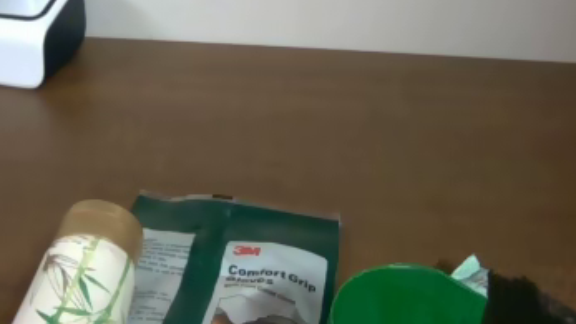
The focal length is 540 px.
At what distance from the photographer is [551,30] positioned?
0.615 meters

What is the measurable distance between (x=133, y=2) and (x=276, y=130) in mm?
253

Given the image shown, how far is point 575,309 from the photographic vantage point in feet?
1.114

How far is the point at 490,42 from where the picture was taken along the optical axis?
62.2cm

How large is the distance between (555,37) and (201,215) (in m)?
0.462

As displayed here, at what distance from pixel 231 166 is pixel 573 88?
36.8 cm

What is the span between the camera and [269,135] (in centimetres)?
46.2

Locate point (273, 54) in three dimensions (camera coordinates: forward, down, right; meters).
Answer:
(0.602, -0.121, -0.018)

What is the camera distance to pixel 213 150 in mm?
436

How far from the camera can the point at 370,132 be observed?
1.578ft

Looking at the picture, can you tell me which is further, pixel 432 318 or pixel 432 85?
pixel 432 85

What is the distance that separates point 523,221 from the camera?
15.73 inches

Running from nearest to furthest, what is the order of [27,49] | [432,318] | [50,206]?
[432,318] < [50,206] < [27,49]

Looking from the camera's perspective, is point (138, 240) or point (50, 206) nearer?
point (138, 240)

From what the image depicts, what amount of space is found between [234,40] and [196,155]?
0.756 ft

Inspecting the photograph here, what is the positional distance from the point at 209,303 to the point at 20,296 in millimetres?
112

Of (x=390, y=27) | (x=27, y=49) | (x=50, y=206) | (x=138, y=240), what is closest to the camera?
(x=138, y=240)

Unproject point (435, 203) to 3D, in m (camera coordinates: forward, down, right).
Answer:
(0.408, 0.028, 0.102)

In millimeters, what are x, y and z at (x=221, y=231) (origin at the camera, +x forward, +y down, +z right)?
(344, 44, -43)

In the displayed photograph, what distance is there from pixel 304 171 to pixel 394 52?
0.865ft

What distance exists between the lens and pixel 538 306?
0.290ft

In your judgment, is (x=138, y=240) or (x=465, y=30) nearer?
(x=138, y=240)

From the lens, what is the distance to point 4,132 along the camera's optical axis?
433 mm
